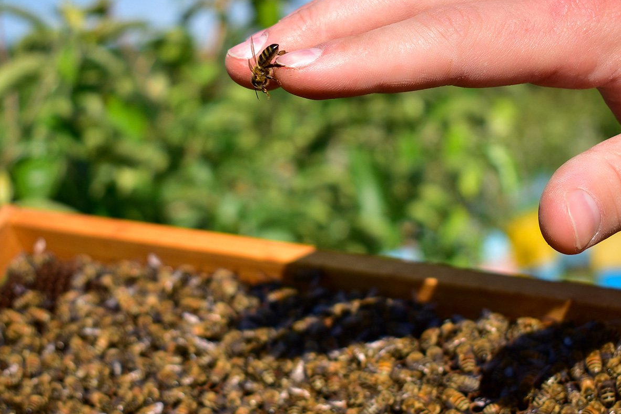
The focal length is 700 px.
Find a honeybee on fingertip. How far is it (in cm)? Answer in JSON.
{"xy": [264, 66], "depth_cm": 16.3}
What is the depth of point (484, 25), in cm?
14.9
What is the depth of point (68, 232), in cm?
24.3
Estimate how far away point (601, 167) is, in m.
0.136
